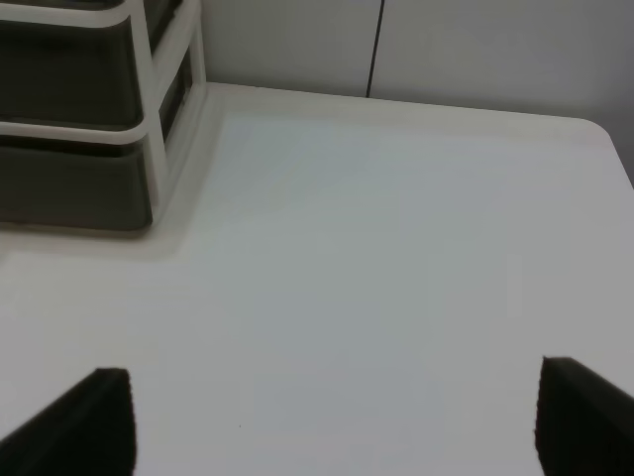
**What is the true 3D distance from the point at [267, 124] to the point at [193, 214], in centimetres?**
14.9 cm.

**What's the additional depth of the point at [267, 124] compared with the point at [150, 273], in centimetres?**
14.8 cm.

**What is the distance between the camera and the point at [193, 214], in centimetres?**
51.6 cm.

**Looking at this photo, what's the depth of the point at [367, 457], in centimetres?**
38.2 cm.

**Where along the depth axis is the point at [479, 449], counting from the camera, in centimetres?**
39.2 cm.

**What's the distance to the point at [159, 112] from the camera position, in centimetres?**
51.1 cm.

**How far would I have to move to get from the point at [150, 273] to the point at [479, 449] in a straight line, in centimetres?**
26.9 cm.

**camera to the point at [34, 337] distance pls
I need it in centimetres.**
42.0 cm.

